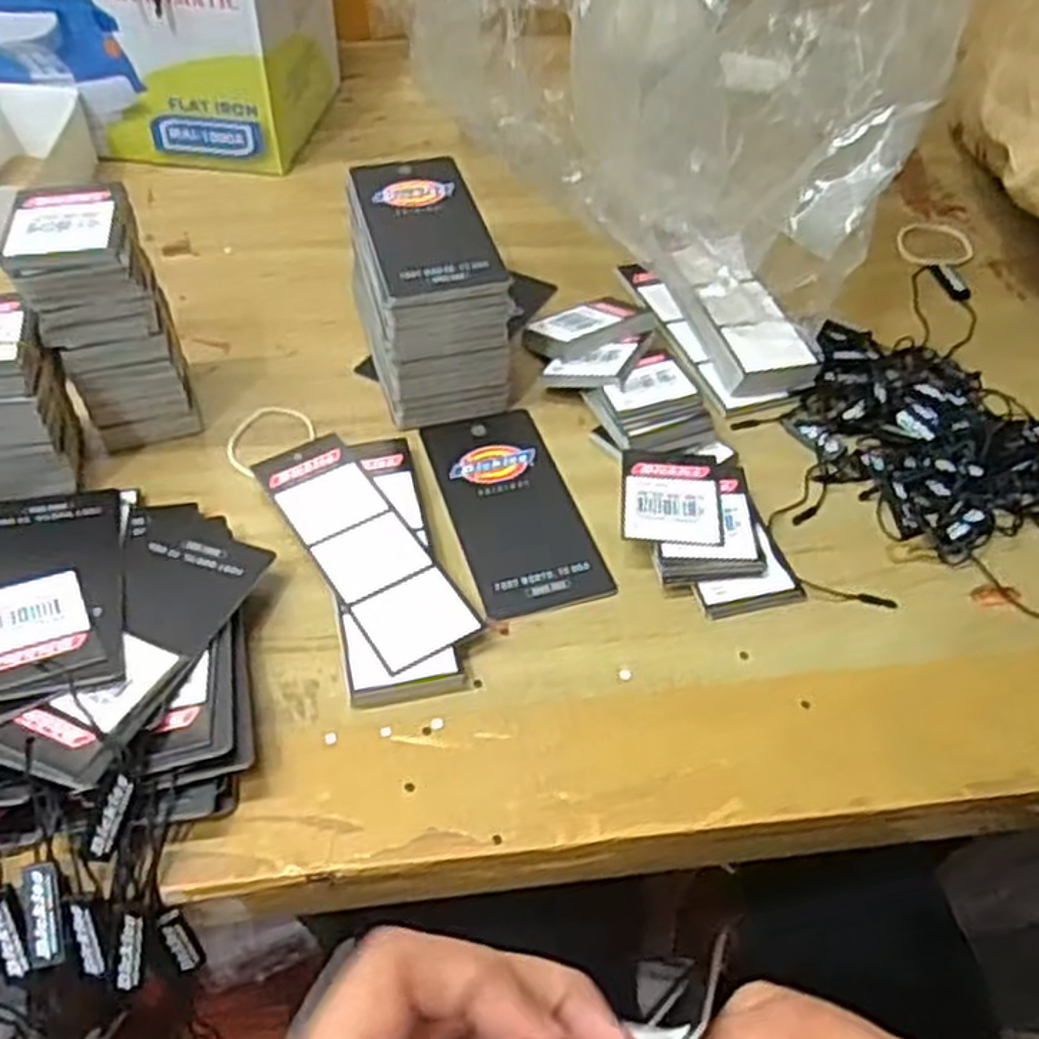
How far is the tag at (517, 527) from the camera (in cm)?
39.0
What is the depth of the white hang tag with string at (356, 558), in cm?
37.6
